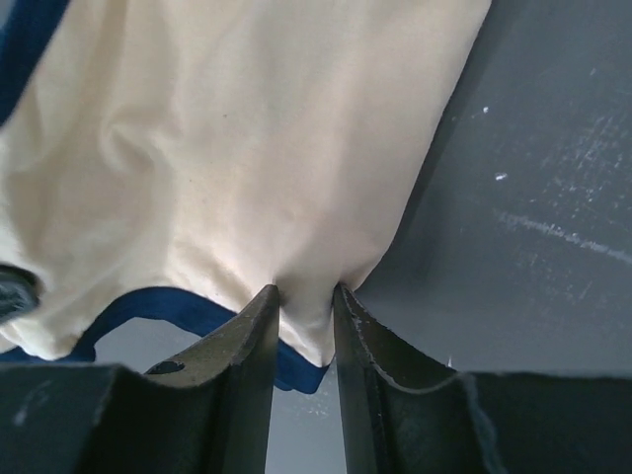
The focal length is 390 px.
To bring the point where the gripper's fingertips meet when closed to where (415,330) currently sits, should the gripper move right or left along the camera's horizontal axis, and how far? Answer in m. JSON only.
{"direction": "right", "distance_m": 0.041}

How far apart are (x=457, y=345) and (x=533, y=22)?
4.14 inches

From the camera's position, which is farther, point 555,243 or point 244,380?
point 555,243

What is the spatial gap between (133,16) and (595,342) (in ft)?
0.597

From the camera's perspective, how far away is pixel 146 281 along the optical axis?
0.538ft

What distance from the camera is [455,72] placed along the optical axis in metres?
0.109

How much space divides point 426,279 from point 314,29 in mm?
89

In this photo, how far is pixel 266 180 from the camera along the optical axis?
13.6 cm

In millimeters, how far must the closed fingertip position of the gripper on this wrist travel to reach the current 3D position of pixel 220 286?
36

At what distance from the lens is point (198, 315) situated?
0.551ft

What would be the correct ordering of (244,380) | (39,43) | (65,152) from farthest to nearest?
1. (65,152)
2. (39,43)
3. (244,380)

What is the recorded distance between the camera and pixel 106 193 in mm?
140

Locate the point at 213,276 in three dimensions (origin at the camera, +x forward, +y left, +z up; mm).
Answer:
(156, 41, -14)

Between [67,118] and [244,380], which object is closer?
[244,380]

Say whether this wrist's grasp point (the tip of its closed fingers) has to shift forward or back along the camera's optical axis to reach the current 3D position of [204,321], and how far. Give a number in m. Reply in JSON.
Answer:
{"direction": "forward", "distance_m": 0.020}

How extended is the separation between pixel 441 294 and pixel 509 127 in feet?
0.194

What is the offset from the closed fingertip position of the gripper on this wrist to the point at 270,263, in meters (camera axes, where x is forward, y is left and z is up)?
(-0.004, 0.013, 0.012)

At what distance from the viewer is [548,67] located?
0.105 meters

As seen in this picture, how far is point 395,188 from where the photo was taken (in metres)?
0.127

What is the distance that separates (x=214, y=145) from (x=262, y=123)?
20mm

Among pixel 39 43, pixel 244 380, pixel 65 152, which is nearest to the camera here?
pixel 244 380

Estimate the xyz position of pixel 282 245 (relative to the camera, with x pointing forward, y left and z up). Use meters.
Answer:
(0.140, 0.012, -0.002)

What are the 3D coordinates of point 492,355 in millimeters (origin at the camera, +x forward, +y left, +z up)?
(139, -64, -42)

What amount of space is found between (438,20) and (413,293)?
88 millimetres

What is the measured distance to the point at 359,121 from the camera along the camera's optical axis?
4.69 inches

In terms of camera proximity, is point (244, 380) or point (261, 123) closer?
point (244, 380)

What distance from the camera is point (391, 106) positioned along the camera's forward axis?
116 mm
